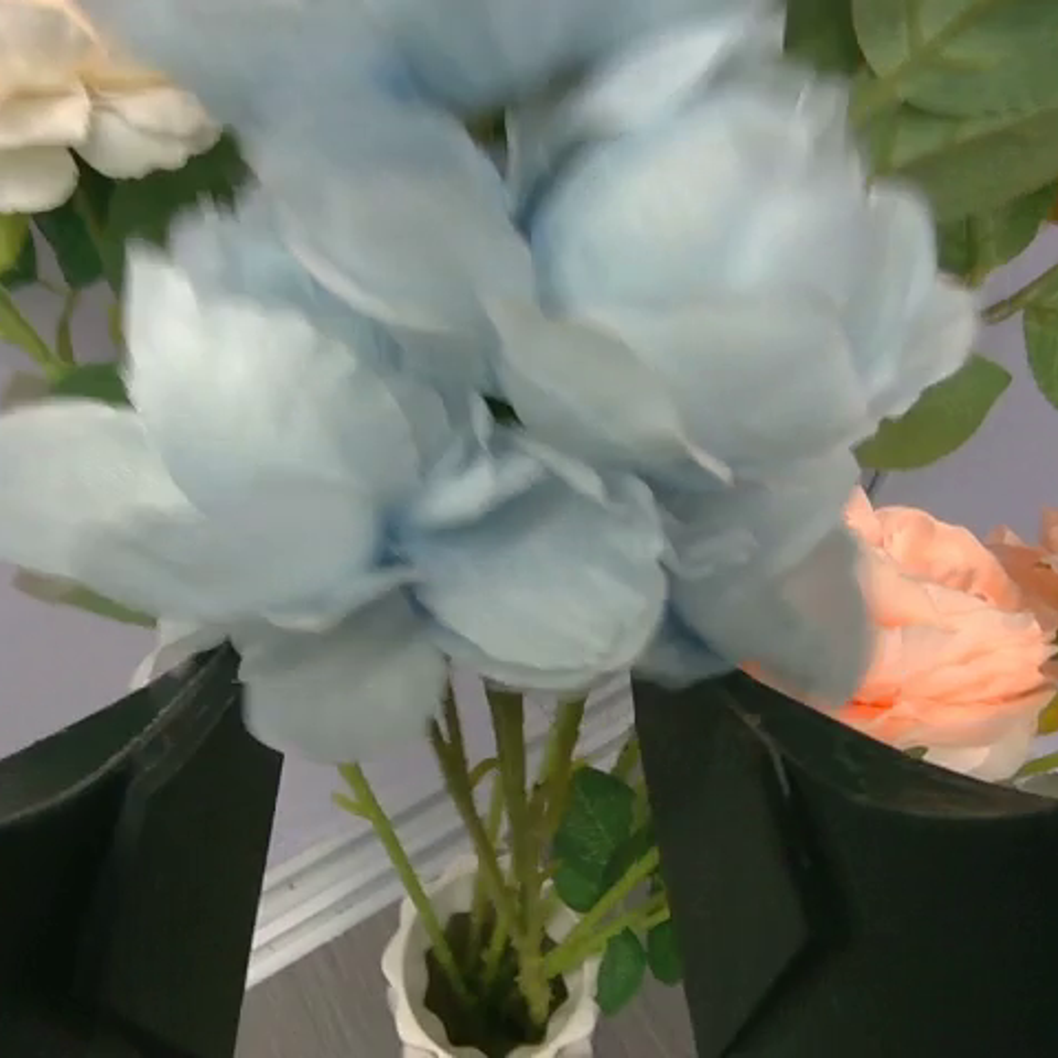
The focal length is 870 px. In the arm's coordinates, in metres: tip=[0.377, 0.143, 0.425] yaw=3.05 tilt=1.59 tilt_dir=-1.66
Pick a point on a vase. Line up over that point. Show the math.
Vase: at (402, 964)
Where the gripper would land: (461, 639)
Gap right in the picture ~ -0.022 m
Gap up in the picture ~ -0.007 m
Picture right, in the arm's axes = (cos(yaw), sin(yaw)) = (cos(3.05), sin(3.05)) = (-0.996, 0.091)
Picture up, in the arm's axes = (-sin(yaw), cos(yaw)) = (-0.091, -0.996)
Move = gap right * picture right + gap up * picture up = -0.022 * (-0.996, 0.091) + (-0.007) * (-0.091, -0.996) = (0.023, 0.005) m
Goal = tip + move = (0.377, 0.143) + (0.023, 0.005) = (0.400, 0.148) m
Distance to move = sqrt(0.023**2 + 0.005**2) = 0.024 m
Lined up to begin with (within 0.02 m)? 0.024 >= 0.02, so no
